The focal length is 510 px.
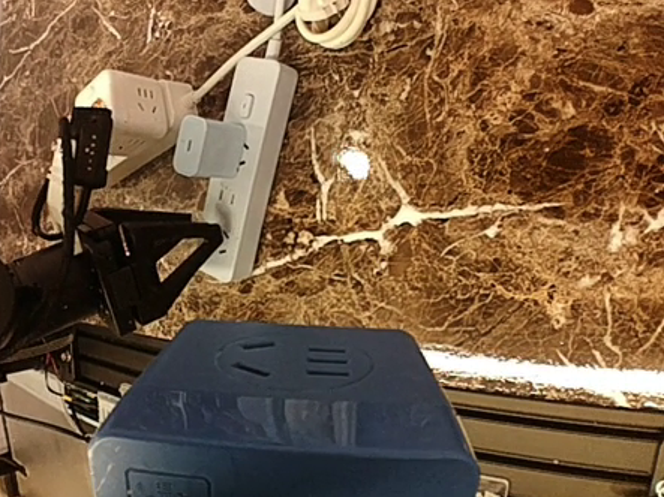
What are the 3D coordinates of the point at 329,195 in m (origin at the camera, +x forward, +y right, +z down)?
(0.370, -0.002, -0.038)

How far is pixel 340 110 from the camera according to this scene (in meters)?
0.360

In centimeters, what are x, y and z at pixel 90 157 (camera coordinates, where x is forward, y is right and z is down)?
(29.9, -15.2, -6.0)

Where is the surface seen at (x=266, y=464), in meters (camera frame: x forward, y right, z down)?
(0.067, -0.009, 0.030)

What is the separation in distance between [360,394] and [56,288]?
0.269 metres

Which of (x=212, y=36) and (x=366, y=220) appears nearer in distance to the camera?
(x=366, y=220)

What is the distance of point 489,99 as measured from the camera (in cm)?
30.4

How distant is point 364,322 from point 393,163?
0.111 m

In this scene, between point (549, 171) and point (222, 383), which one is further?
point (549, 171)

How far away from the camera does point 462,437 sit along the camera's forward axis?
74 millimetres

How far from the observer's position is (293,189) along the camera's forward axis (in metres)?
0.385

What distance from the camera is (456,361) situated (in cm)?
32.4

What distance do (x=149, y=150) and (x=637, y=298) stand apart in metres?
0.395

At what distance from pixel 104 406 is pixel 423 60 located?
495 mm

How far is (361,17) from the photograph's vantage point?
0.323 meters

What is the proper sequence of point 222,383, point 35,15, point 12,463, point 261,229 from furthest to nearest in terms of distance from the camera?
point 12,463
point 35,15
point 261,229
point 222,383

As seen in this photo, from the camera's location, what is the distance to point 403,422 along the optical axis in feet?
0.252

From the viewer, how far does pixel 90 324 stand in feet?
1.790

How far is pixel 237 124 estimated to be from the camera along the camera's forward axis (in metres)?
0.365

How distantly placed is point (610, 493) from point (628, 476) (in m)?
0.016

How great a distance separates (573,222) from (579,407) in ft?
0.366

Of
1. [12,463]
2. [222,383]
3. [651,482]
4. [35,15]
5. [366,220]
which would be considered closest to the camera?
[222,383]

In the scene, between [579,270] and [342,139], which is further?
[342,139]
